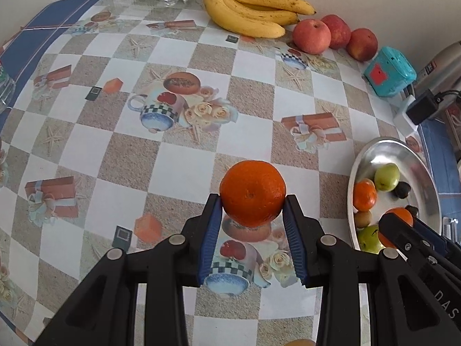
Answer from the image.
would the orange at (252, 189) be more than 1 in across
Yes
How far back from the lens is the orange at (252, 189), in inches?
4.3
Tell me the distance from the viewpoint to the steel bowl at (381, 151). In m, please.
0.283
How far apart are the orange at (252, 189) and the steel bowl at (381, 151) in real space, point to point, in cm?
26.7
